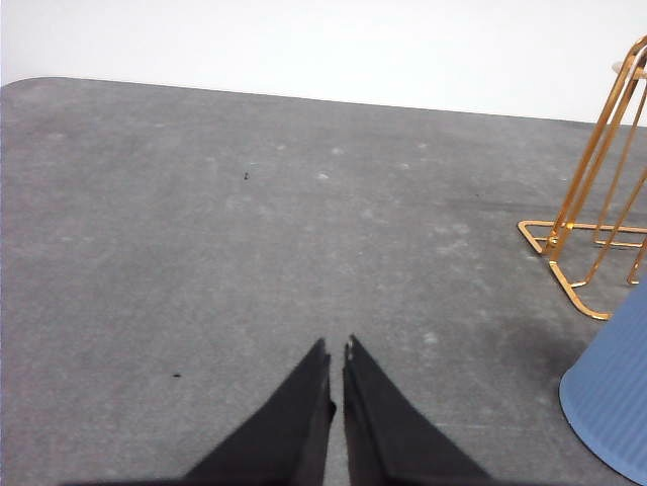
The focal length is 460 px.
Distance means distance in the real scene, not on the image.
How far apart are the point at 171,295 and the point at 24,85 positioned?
0.521 m

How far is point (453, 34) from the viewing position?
2.157 ft

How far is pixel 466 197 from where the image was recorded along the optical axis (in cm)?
46.8

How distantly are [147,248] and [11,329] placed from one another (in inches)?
4.00

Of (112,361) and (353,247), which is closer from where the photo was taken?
(112,361)

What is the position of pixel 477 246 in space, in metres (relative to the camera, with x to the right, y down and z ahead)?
(0.120, 0.004, 0.391)

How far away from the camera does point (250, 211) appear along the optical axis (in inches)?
16.01

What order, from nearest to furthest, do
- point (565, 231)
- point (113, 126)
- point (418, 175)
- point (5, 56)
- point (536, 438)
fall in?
point (536, 438) < point (565, 231) < point (418, 175) < point (113, 126) < point (5, 56)

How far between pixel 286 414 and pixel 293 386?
0.039ft

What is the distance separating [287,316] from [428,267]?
0.123 metres

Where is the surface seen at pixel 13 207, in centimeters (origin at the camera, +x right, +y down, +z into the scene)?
(-26.5, -2.9, 37.8)

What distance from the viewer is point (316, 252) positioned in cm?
36.2

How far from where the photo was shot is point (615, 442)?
0.745ft

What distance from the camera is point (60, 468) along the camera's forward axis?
203mm

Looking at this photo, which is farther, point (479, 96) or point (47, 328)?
point (479, 96)

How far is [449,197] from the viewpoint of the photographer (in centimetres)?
46.5

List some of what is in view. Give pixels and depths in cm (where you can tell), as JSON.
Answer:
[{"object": "pale blue cup", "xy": [617, 404], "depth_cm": 22.5}, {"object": "gold wire rack", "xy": [586, 203]}]

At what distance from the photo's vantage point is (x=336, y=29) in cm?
65.2
